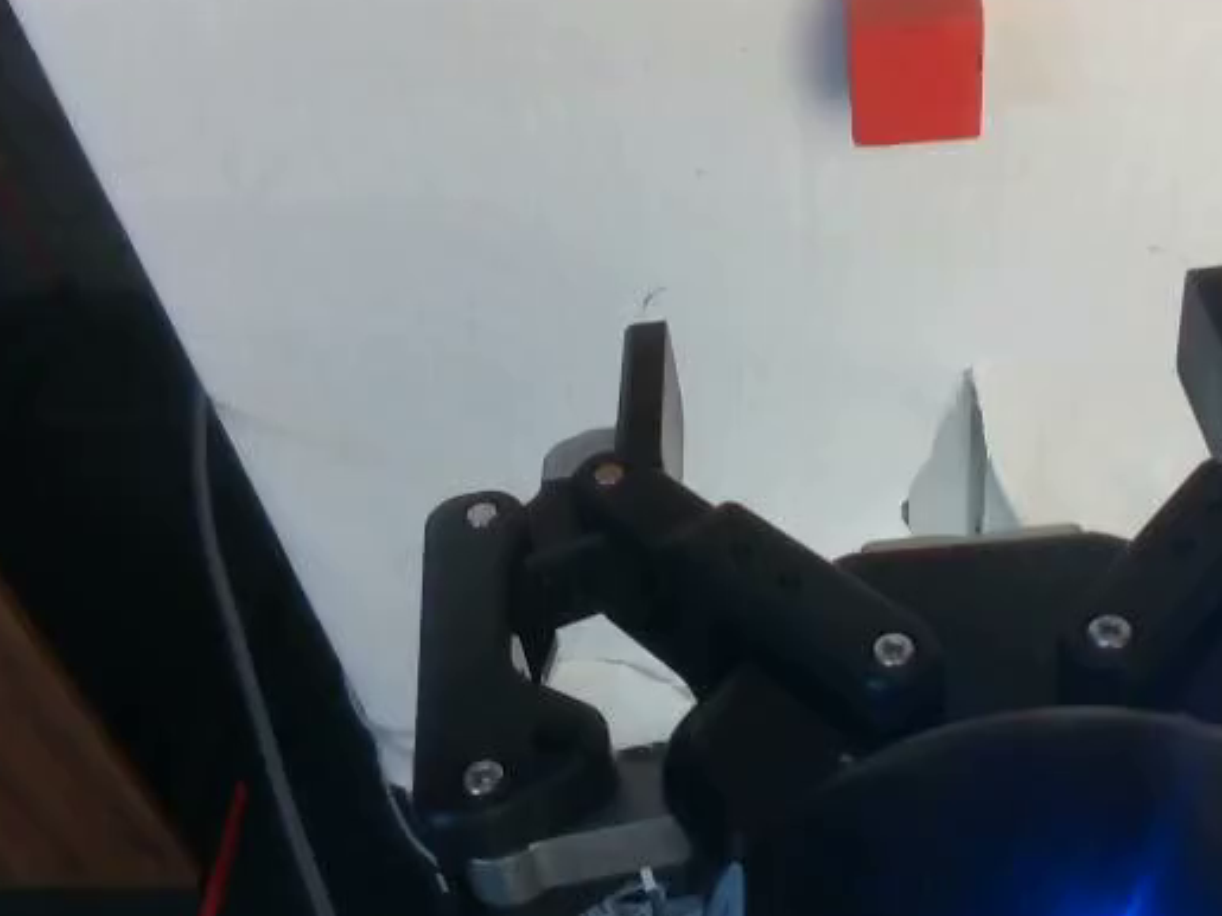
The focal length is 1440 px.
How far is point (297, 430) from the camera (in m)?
0.74
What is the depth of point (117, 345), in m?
1.51
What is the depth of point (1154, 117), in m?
0.60
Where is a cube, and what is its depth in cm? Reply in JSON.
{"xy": [914, 51], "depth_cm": 52.2}
